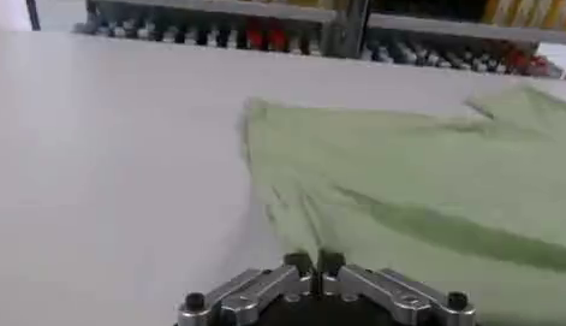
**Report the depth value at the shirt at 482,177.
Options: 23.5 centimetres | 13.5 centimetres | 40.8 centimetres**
40.8 centimetres

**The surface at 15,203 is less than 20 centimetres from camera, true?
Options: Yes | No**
No

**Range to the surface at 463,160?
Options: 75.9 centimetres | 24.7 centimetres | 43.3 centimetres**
43.3 centimetres

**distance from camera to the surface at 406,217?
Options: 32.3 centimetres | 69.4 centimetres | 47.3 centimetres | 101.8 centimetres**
32.3 centimetres

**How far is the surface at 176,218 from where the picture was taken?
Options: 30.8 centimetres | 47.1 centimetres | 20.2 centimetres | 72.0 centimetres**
30.8 centimetres

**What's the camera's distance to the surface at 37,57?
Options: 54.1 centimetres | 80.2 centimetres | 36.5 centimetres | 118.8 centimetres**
54.1 centimetres

